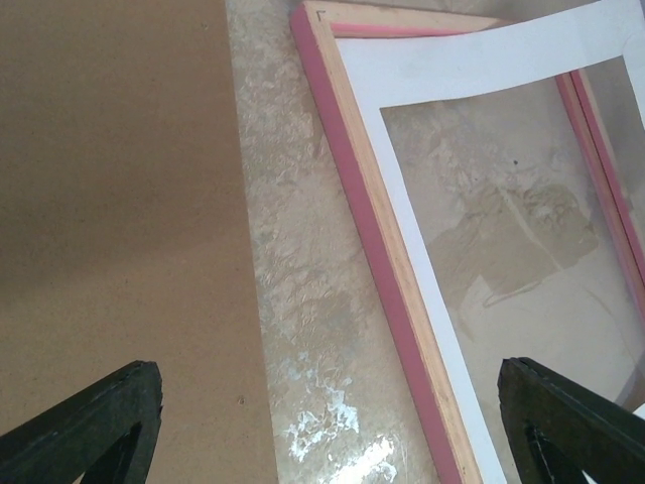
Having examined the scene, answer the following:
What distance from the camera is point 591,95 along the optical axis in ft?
1.454

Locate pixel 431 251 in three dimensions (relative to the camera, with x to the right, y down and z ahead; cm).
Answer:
(7.5, 0.6, 27.5)

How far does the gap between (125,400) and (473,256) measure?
26.5 cm

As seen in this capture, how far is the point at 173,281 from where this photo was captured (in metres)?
0.184

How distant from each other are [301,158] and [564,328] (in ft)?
0.903

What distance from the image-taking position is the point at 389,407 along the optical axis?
9.16 inches

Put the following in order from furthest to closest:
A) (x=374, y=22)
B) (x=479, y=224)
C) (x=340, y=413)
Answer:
1. (x=479, y=224)
2. (x=374, y=22)
3. (x=340, y=413)

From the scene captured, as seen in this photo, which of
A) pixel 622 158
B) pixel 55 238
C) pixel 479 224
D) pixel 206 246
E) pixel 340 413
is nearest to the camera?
pixel 55 238

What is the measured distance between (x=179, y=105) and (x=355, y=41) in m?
0.137

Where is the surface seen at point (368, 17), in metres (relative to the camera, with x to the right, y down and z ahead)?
(0.031, -0.158, 0.275)

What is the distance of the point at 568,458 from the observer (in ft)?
0.232

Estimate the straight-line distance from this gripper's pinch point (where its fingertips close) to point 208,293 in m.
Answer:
0.112

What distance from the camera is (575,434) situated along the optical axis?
6.6 centimetres

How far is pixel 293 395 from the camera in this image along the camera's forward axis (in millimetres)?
205

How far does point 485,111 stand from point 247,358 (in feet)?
0.938

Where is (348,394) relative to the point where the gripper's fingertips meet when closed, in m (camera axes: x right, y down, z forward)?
(0.012, 0.051, 0.125)

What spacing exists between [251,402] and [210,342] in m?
0.036

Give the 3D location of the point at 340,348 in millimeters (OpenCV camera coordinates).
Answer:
(9, 60, 223)

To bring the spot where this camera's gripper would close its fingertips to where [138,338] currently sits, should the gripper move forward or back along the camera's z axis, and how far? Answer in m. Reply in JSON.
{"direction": "forward", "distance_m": 0.077}

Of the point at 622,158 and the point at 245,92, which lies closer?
the point at 245,92

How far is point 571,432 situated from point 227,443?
0.156 m

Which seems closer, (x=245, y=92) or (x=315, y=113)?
(x=245, y=92)

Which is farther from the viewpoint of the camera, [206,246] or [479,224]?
[479,224]

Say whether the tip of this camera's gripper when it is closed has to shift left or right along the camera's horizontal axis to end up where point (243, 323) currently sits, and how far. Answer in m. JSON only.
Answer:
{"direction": "left", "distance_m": 0.042}

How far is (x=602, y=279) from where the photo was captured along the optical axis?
386 mm

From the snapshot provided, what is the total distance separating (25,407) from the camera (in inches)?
5.83

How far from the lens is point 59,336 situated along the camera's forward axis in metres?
0.158
